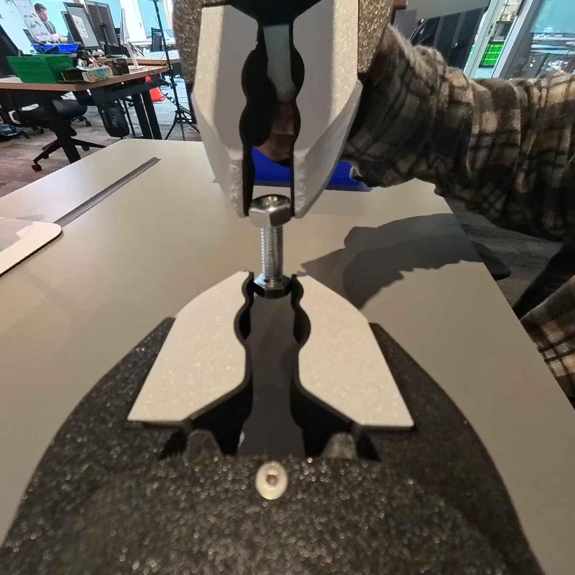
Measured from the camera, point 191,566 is 3.8cm away.
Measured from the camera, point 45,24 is 385.0cm away.
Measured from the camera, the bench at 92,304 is 27.3cm away.
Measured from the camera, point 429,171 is 31.4cm away.
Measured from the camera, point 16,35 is 465.9cm away.
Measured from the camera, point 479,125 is 28.5cm away.
